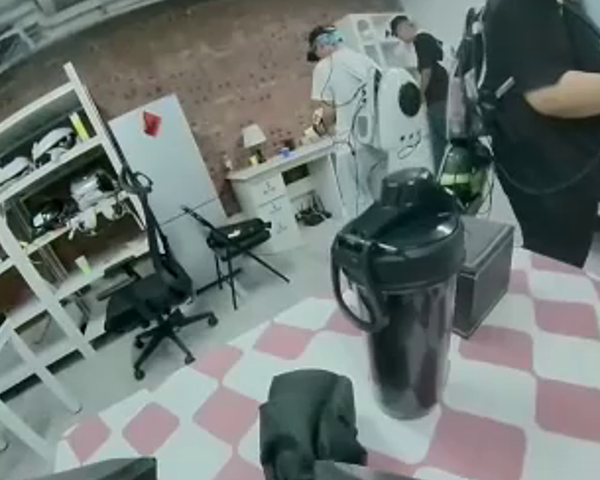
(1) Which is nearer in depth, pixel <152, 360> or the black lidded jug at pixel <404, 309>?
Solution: the black lidded jug at pixel <404, 309>
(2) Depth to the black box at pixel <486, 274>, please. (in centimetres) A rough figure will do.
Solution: about 32 cm
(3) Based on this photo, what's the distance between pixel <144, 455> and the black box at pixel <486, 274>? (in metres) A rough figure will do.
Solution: about 0.46 m
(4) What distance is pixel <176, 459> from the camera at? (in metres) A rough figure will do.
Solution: about 0.25 m
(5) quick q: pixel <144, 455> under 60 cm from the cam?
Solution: yep
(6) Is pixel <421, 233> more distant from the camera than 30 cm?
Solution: nope
